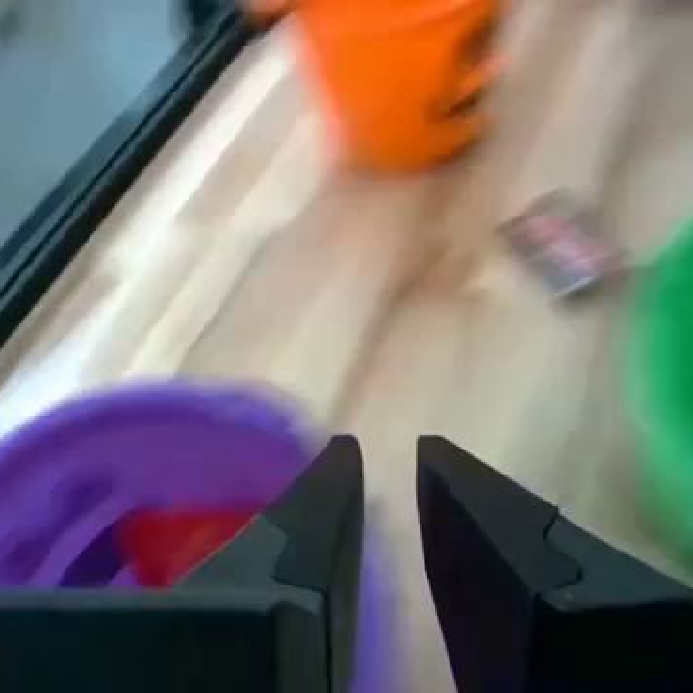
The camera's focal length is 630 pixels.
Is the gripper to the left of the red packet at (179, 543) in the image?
no
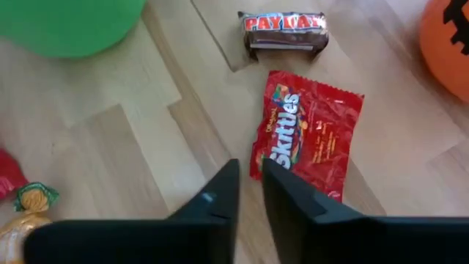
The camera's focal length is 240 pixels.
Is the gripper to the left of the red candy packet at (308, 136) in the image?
yes
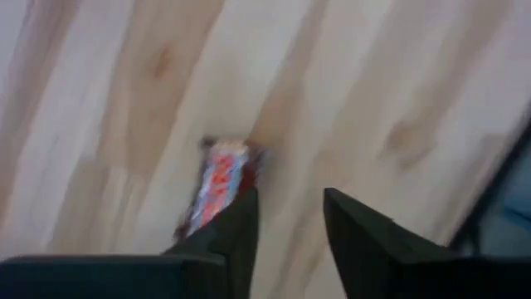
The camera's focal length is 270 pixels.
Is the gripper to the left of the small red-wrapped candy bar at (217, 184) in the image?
no
